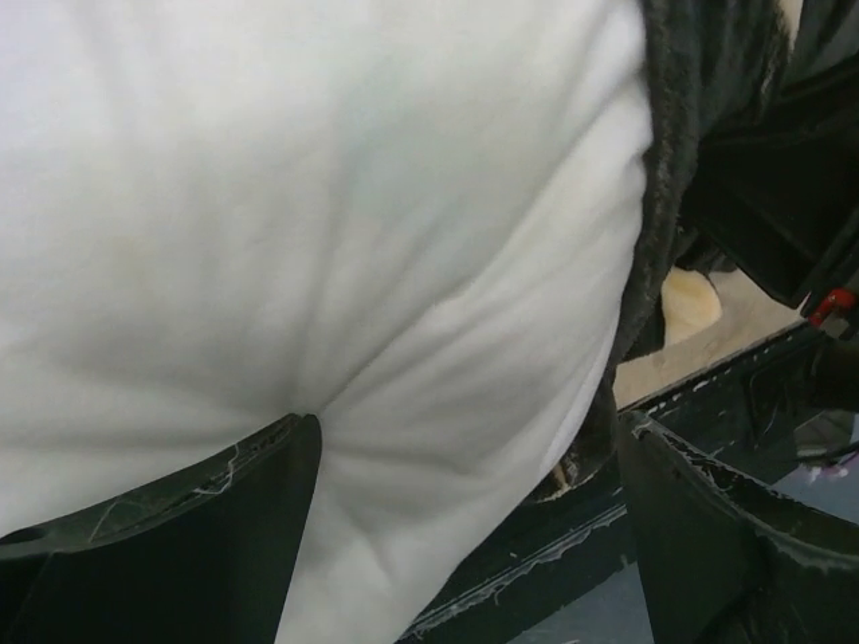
Q: From the fingertips, how far forward (along the gripper axis) is the white pillow near <206, 255>, in meters?
A: 0.006
Q: does the tool need to go right to center on the white pillow near <206, 255>
Reply YES or NO.
A: NO.
